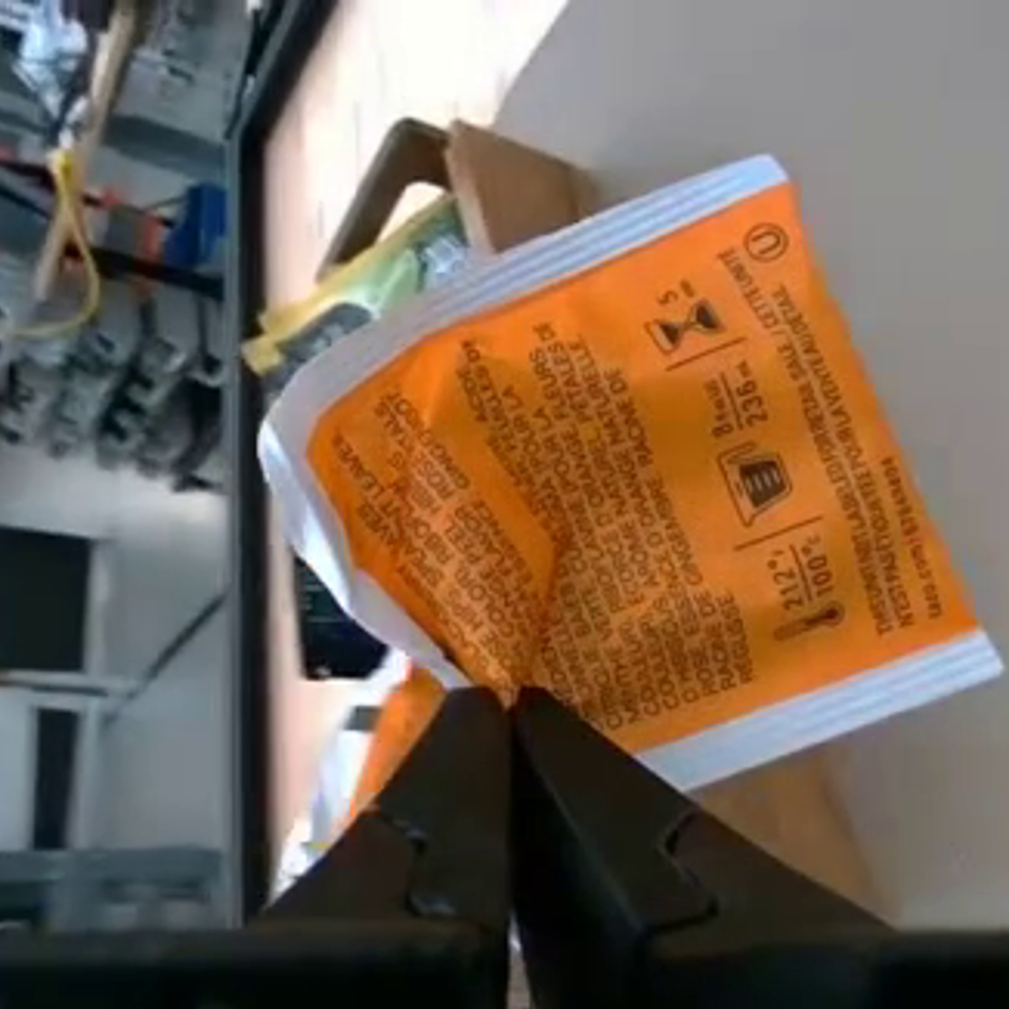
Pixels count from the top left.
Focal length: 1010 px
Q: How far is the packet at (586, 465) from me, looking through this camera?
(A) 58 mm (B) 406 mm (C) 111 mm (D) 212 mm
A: C
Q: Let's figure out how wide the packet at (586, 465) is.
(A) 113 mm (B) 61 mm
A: B
